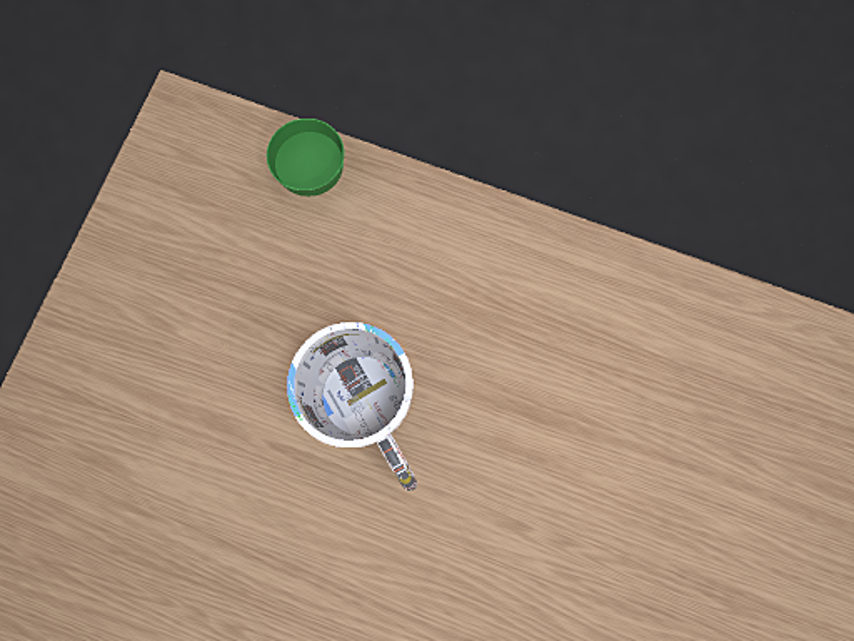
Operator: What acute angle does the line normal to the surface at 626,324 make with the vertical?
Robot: 0 degrees.
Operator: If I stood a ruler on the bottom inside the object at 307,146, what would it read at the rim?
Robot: 1.7 centimeters.
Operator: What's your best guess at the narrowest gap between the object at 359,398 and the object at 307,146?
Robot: 13.5 centimeters.
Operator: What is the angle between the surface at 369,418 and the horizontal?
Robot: 0 degrees.
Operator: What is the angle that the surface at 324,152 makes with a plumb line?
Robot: 90 degrees.
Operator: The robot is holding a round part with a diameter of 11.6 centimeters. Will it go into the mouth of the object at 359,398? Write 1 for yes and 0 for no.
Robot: 0
